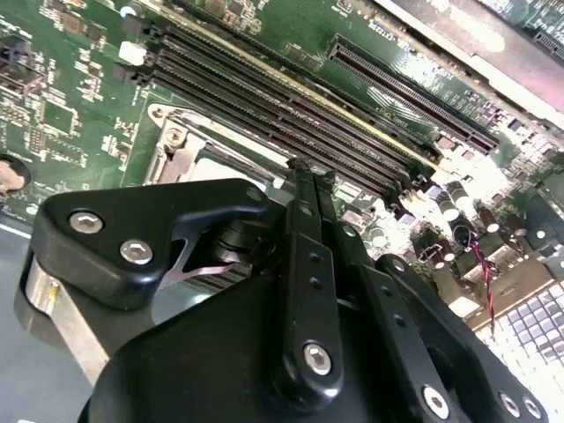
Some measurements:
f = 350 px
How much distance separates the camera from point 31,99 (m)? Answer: It's roughly 0.172 m from the lens.
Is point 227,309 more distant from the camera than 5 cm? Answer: Yes.
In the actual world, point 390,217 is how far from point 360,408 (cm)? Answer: Roughly 14.9 cm in a straight line.
